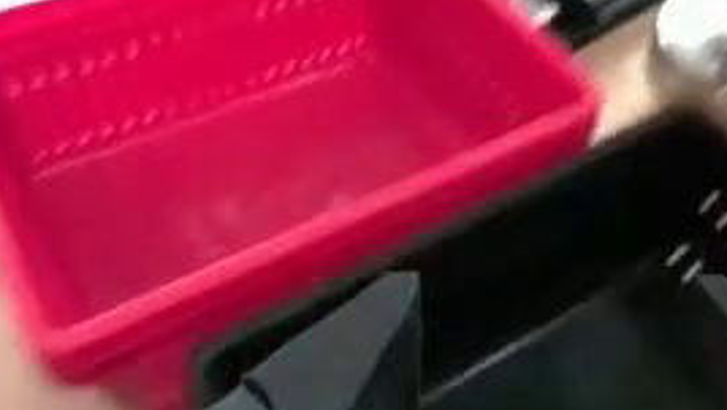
From the viewpoint of this photo, point [101, 245] is 10.9 inches away.
In this image, the depth of point [269, 93] is roughly 12.4 inches.
The z-distance from the camera to point [302, 185] is 11.5 inches.
